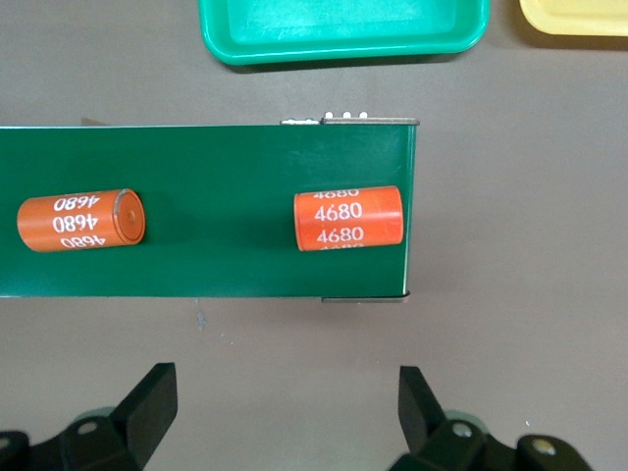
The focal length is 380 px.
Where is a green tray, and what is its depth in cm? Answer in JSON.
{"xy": [343, 29], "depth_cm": 35.0}
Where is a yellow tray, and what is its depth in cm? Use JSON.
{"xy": [578, 16], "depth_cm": 33.5}
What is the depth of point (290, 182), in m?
0.318
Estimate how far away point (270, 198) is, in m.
0.321
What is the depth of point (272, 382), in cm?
44.2
